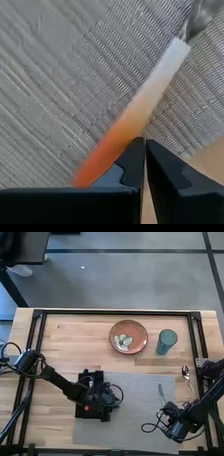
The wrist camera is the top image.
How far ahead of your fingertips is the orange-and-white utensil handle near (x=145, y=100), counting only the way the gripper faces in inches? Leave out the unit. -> 0.2
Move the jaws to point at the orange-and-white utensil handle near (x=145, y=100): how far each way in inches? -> left: 0.0, up: 1.0
